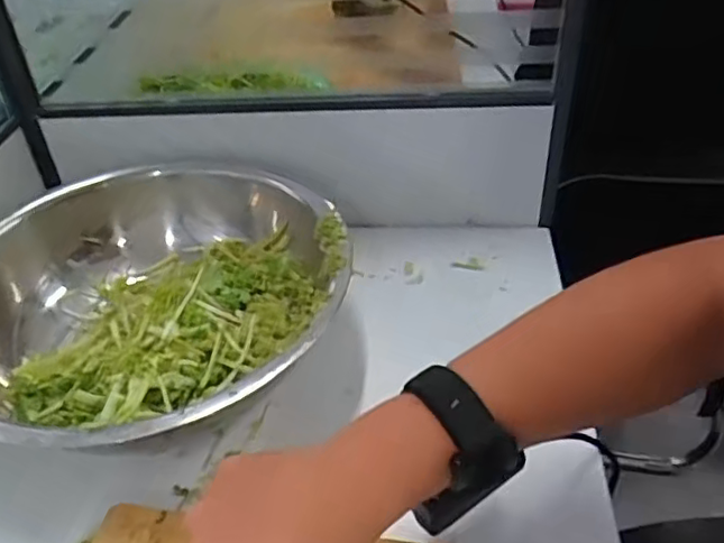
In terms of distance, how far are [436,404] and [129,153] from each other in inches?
17.33

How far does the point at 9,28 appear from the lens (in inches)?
23.25

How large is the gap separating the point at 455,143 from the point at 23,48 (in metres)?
0.403

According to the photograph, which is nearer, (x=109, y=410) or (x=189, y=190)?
(x=109, y=410)

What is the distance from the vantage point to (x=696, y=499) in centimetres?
126.9

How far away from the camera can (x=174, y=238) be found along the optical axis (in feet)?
1.958

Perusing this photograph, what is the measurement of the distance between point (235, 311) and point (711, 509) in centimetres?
112.4

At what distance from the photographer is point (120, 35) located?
61.0 centimetres

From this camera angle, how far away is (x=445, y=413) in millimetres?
344

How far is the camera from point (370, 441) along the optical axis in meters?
0.348

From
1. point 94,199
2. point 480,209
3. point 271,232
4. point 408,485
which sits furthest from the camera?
point 480,209

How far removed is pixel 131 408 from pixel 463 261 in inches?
12.79

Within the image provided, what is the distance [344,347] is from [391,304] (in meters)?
0.067

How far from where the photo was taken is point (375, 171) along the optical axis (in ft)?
2.156

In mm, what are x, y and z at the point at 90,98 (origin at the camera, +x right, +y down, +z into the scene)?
(-259, -166, 639)

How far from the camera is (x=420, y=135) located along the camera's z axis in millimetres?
627

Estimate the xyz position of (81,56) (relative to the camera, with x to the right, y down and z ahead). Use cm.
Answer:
(-25.8, -19.8, 61.5)

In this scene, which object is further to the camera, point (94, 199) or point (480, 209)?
point (480, 209)

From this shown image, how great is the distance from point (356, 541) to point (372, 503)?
0.019 metres

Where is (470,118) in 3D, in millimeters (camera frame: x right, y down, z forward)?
(96, -135, 606)

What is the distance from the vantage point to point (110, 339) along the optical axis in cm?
53.1

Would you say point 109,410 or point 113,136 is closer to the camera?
point 109,410

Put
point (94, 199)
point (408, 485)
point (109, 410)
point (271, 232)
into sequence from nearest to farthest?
1. point (408, 485)
2. point (109, 410)
3. point (94, 199)
4. point (271, 232)
